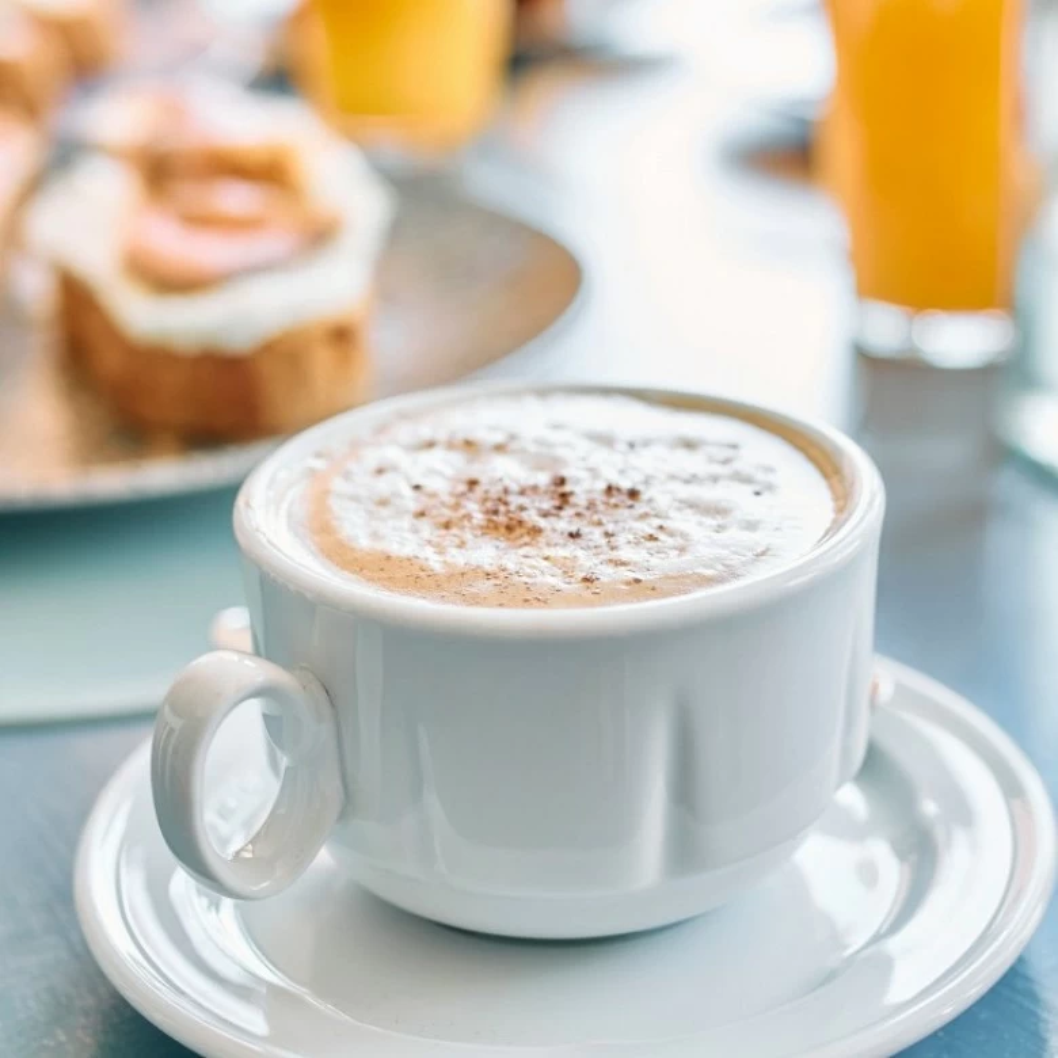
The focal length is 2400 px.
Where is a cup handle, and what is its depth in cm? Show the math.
Pixel: (297, 780)
Edge pixels: (232, 650), (259, 897)
Span in the image = sqrt((259 - 232)**2 + (897 - 650)**2) = 248 px
Real span ~ 3.3 cm
Depth = focal length * real span / span in the image = 2400 * 3.3 / 248 = 31.9 cm
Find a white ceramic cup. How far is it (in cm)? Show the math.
Pixel: (532, 722)
Edge pixels: (152, 760), (868, 695)
Span in the image = sqrt((868 - 152)**2 + (760 - 695)**2) = 719 px
Real span ~ 9.5 cm
Depth = focal length * real span / span in the image = 2400 * 9.5 / 719 = 31.7 cm
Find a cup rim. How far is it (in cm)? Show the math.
Pixel: (559, 620)
Edge pixels: (239, 539), (879, 522)
Span in the image = sqrt((879 - 239)**2 + (539 - 522)**2) = 640 px
Real span ~ 8.5 cm
Depth = focal length * real span / span in the image = 2400 * 8.5 / 640 = 31.9 cm
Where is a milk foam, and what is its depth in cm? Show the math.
Pixel: (562, 502)
Edge pixels: (297, 506), (838, 498)
Span in the image = sqrt((838 - 297)**2 + (506 - 498)**2) = 541 px
Real span ~ 7.8 cm
Depth = focal length * real span / span in the image = 2400 * 7.8 / 541 = 34.6 cm
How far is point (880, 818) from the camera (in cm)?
36.0
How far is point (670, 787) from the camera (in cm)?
31.5
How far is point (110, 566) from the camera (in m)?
0.492
